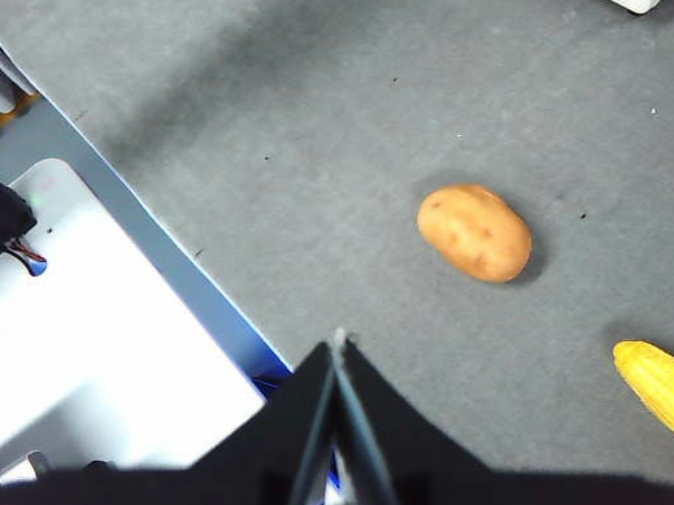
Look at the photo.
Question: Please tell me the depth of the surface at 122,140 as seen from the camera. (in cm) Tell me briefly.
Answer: The surface at 122,140 appears at a camera distance of 58.9 cm.

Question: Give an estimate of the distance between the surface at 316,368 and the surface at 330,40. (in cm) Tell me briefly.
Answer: Between the surface at 316,368 and the surface at 330,40, the distance is 52.9 cm.

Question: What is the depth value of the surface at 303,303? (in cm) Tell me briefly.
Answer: In camera coordinates, the surface at 303,303 has a depth of 48.9 cm.

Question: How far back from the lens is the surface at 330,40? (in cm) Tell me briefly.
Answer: The range from the camera to the surface at 330,40 is 58.7 cm.

